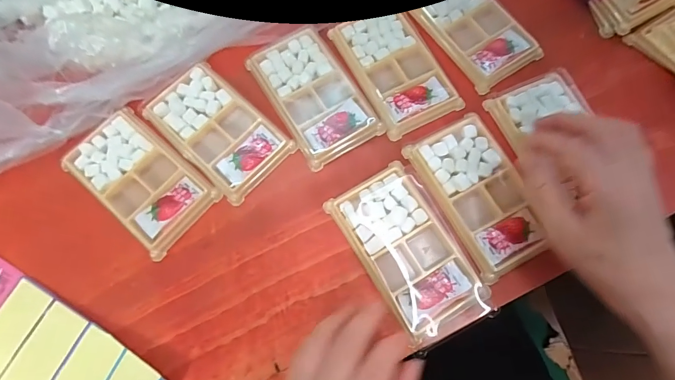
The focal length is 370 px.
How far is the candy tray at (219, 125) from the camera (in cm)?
35.0
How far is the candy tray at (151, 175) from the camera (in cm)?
33.7
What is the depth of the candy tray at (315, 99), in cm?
36.2
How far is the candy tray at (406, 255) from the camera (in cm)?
31.4
